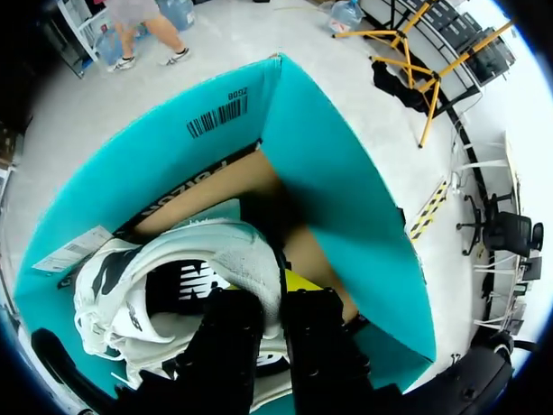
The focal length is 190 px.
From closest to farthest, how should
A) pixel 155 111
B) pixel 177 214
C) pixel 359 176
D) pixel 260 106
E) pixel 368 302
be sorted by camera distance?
pixel 155 111 → pixel 359 176 → pixel 260 106 → pixel 368 302 → pixel 177 214

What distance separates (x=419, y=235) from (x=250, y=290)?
1.079ft

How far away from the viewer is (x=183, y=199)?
0.208 meters

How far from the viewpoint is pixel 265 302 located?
8.3 centimetres

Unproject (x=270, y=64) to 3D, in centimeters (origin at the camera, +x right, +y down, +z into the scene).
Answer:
(-0.3, -7.9, 8.4)

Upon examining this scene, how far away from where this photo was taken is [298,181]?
179 mm

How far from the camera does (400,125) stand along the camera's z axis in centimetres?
28.1

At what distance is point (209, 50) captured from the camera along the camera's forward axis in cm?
23.7

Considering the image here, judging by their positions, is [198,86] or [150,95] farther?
[150,95]

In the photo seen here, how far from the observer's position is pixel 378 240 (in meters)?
0.109

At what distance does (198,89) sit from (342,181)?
9.8 centimetres

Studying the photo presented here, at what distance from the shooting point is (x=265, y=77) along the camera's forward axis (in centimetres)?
9.4

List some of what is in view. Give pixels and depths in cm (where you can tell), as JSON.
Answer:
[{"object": "white shoe", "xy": [192, 261]}, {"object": "teal shoebox walls", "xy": [336, 170], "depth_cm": 11.2}]

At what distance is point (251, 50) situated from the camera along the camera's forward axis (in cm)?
24.7

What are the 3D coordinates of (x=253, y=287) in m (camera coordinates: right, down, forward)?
(-0.011, 0.037, 0.082)

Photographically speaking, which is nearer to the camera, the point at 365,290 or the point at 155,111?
the point at 155,111

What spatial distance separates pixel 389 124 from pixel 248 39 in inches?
11.92

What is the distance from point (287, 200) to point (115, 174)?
0.180 meters
